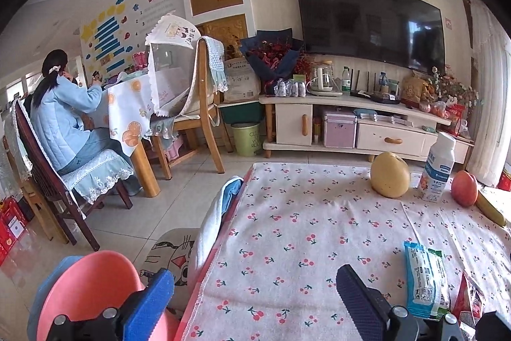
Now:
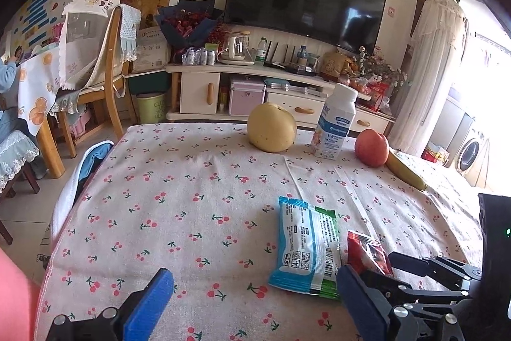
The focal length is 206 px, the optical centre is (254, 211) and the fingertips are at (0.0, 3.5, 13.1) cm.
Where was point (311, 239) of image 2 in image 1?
[432, 277]
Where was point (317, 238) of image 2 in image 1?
[435, 276]
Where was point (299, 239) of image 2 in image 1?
[425, 278]
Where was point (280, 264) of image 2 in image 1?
[412, 297]
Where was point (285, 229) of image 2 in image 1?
[412, 269]
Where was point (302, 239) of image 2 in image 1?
[426, 278]
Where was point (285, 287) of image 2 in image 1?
[416, 315]
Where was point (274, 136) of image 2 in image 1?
[395, 184]
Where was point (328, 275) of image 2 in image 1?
[442, 304]
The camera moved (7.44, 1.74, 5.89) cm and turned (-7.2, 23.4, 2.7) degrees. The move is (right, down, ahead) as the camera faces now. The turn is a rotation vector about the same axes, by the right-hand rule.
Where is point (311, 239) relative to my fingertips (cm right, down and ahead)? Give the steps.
Same point in image 1: (432, 277)
Lens distortion: too large to triangulate
Depth by eye ≈ 18.7 cm
Right of the camera ≈ 5.4 cm
Down from the camera ≈ 2.6 cm
Offset = (right, down, depth) - fingertips = (5.4, 2.6, 18.7) - (0.0, 3.5, 13.1) = (5.4, -0.9, 5.6) cm
Would closing now pinch that exact spot? no
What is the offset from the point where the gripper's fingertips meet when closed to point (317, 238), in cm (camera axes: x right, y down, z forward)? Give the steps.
Same point in image 1: (435, 276)
Lens distortion: too large to triangulate
Depth by eye ≈ 19.0 cm
Right of the camera ≈ 6.0 cm
Down from the camera ≈ 2.6 cm
Offset = (right, down, depth) - fingertips = (6.0, 2.6, 19.0) - (0.0, 3.5, 13.1) = (6.0, -0.9, 5.9) cm
Would closing now pinch that exact spot? no
